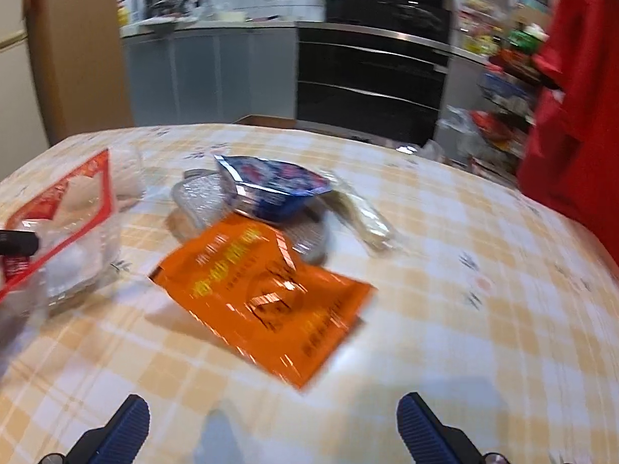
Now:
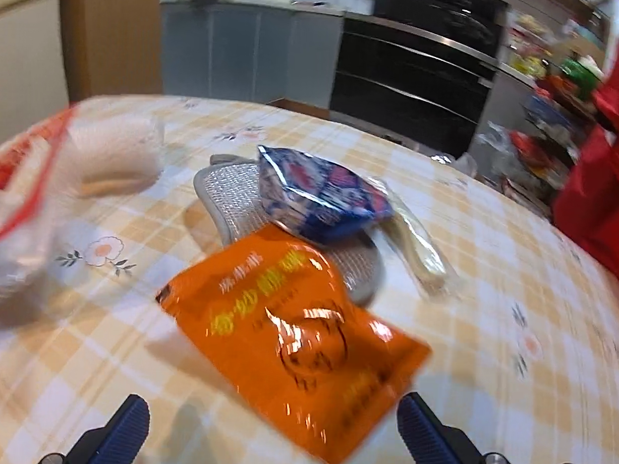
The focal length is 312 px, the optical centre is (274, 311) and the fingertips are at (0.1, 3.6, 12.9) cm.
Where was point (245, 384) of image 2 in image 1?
[224, 330]
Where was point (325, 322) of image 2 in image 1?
[281, 276]
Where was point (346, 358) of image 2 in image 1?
[302, 302]
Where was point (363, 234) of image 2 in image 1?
[309, 210]
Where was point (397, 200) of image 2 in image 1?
[343, 184]
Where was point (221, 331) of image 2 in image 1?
[201, 293]
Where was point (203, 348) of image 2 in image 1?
[189, 308]
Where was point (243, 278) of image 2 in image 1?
[214, 252]
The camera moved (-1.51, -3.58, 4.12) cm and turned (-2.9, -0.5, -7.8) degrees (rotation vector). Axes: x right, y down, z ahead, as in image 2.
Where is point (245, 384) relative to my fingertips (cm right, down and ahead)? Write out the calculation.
Match in image 1: (224, 330)
Lens distortion: small
Without the rotation = (224, 330) rotated by (2.9, 0.5, 7.8) degrees = (226, 307)
Disparity in y = 307 - 384 = -77 px
Pixels from centre = 307 - 311 = -4 px
Depth = (focal length * move down - pixels from centre * move ahead) / disparity = (312 * (-3.58) - (-4) * 4.12) / (-77) = (-1116.96 - (-16.48)) / (-77) = -1100.48 / (-77) = 14.3 cm
Right of the camera = (x - centre x) * depth / focal length = (245 - 274) * 14.3 / 312 = -1.3 cm
Down from the camera = (y - centre y) * depth / focal length = (384 - 311) * 14.3 / 312 = 3.3 cm
From the fingertips = (right, down, depth) - fingertips = (-1.3, 3.3, 14.3) - (0.1, 3.6, 12.9) = (-1.4, -0.3, 1.4) cm
Would closing now pinch that exact spot? maybe
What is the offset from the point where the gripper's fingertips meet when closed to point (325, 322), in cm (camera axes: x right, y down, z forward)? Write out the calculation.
Match in image 1: (281, 276)
Lens distortion: small
Without the rotation = (281, 276) rotated by (2.9, 0.5, 7.8) degrees = (290, 261)
Disparity in y = 261 - 322 = -61 px
Pixels from centre = 261 - 311 = -50 px
Depth = (focal length * move down - pixels from centre * move ahead) / disparity = (312 * (-3.58) - (-50) * 4.12) / (-61) = (-1116.96 - (-206)) / (-61) = -910.96 / (-61) = 14.9 cm
Right of the camera = (x - centre x) * depth / focal length = (325 - 274) * 14.9 / 312 = 2.4 cm
Down from the camera = (y - centre y) * depth / focal length = (322 - 311) * 14.9 / 312 = 0.5 cm
From the fingertips = (right, down, depth) - fingertips = (2.4, 0.5, 14.9) - (0.1, 3.6, 12.9) = (2.3, -3.1, 2.0) cm
Would closing now pinch that exact spot? no
